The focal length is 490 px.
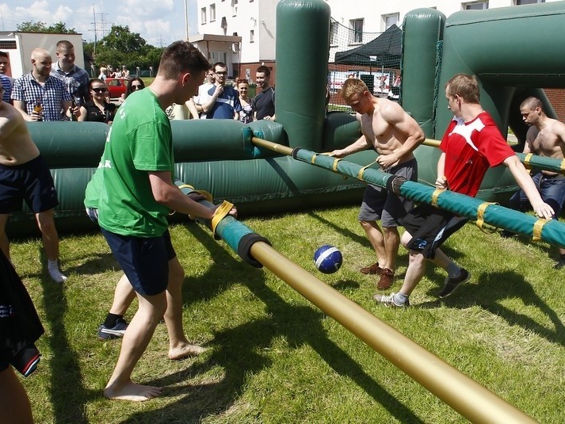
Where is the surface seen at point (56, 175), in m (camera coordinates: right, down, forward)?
(-2.49, -0.40, 5.34)

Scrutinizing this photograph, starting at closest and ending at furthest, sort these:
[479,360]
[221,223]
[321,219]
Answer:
[221,223], [479,360], [321,219]

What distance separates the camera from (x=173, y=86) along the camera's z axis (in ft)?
8.10

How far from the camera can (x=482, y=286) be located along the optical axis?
464cm

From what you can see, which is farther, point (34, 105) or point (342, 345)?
point (34, 105)

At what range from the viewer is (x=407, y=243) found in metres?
3.95

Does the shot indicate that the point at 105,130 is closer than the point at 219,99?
Yes

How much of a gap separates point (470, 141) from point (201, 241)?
3127mm

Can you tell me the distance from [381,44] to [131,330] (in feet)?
53.2

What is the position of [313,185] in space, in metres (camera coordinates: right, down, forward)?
(0.43, -0.37, 6.68)

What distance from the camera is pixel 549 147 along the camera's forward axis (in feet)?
17.9

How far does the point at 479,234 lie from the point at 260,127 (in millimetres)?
3115

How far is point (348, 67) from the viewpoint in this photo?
22648mm

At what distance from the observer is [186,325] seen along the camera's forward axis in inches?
147

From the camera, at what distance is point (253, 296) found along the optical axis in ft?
14.0

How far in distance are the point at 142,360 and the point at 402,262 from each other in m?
3.02

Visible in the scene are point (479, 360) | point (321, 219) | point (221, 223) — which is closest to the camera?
point (221, 223)

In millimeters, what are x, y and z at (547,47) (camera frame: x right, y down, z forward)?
(2828, -1753, 5191)

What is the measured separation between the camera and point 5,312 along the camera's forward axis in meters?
2.04

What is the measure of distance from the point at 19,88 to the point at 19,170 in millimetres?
2018

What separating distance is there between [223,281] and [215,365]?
4.24ft

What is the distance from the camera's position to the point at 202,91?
7684 mm
